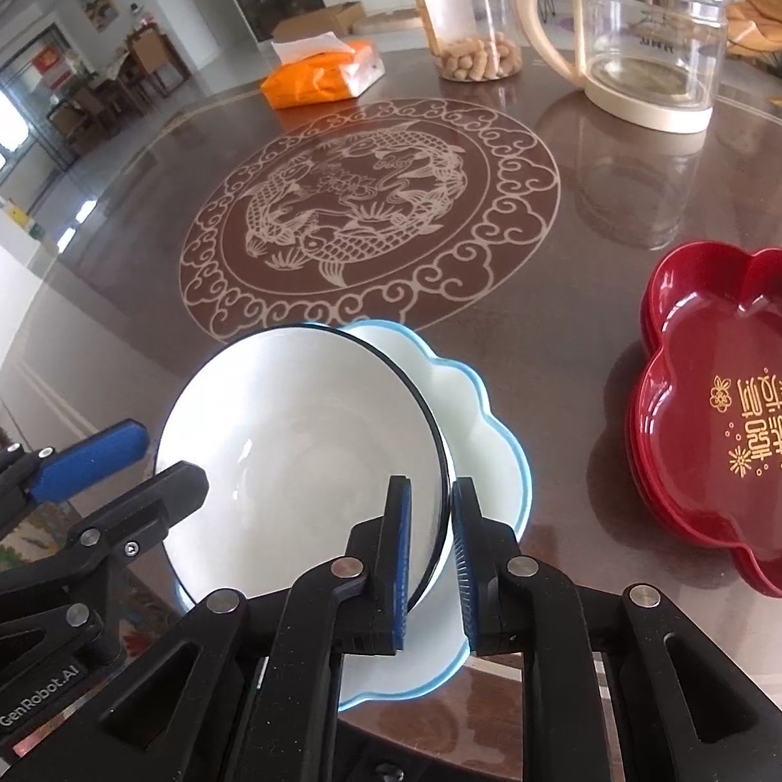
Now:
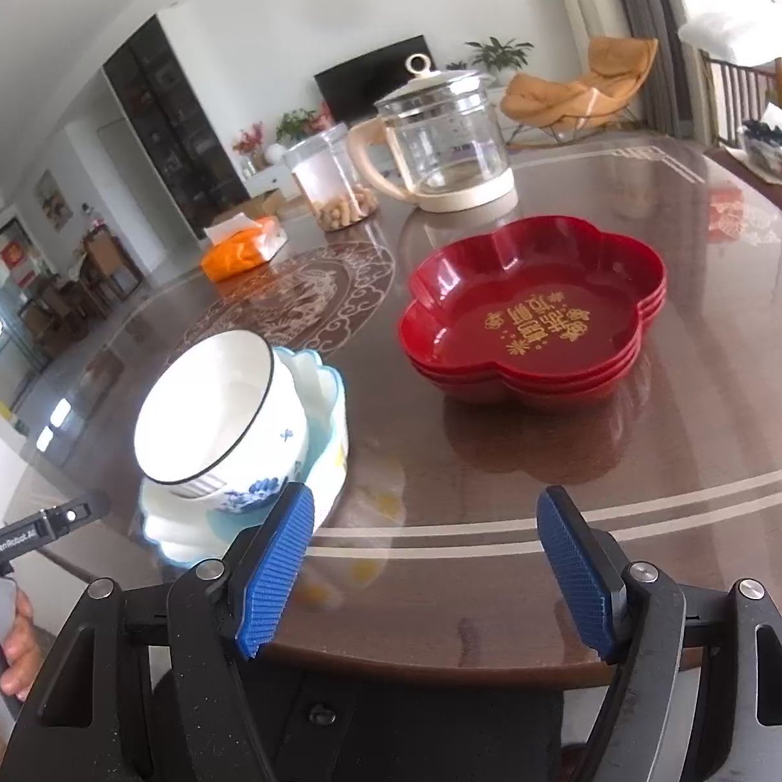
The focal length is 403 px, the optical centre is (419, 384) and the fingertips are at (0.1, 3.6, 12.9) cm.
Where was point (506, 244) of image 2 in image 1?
[760, 275]
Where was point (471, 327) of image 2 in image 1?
[694, 393]
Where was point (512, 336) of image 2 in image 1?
[737, 437]
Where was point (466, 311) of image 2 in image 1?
[690, 355]
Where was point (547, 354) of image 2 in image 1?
[766, 494]
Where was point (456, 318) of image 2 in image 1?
[678, 364]
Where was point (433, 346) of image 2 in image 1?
[650, 415]
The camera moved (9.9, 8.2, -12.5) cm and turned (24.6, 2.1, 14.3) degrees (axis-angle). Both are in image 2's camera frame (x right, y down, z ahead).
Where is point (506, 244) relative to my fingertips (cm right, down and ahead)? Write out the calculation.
Same point in image 1: (760, 275)
Lens distortion: too large to triangulate
Estimated depth: about 31.0 cm
Right of the camera: about 7.1 cm
Down from the camera: about -11.5 cm
From the fingertips = (right, down, depth) - fingertips = (7.1, -11.5, 31.0) - (0.1, 3.6, 12.9) = (7.0, -15.1, 18.1) cm
Between the fingers? no
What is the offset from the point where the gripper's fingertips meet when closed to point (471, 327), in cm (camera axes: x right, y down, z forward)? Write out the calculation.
Same point in image 1: (694, 393)
Lens distortion: too large to triangulate
Estimated depth: about 28.5 cm
Right of the camera = (x - centre x) * depth / focal length = (471 - 419) * 28.5 / 403 = 3.7 cm
Down from the camera = (y - centre y) * depth / focal length = (327 - 384) * 28.5 / 403 = -4.0 cm
From the fingertips = (right, down, depth) - fingertips = (3.7, -4.0, 28.5) - (0.1, 3.6, 12.9) = (3.6, -7.6, 15.6) cm
Between the fingers? no
